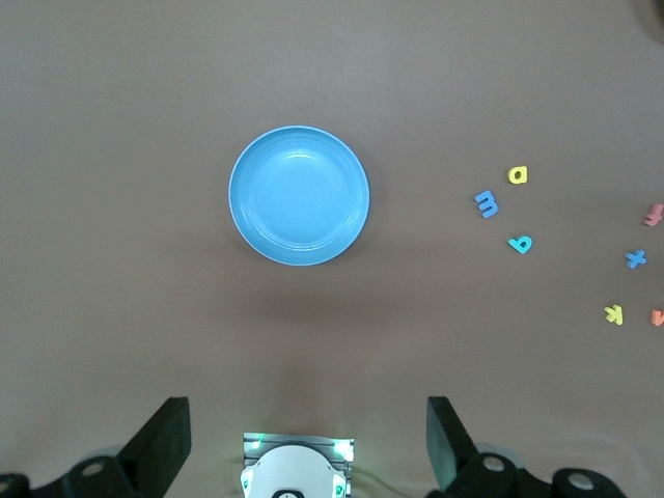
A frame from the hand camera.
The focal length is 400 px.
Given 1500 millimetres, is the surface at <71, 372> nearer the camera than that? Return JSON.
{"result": true}

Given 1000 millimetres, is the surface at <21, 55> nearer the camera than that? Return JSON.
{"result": true}

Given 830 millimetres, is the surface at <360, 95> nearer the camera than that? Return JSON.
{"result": true}

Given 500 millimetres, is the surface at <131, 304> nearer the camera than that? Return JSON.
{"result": false}

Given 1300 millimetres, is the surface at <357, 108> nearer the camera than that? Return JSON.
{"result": true}

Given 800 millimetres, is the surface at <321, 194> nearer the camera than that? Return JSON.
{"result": true}

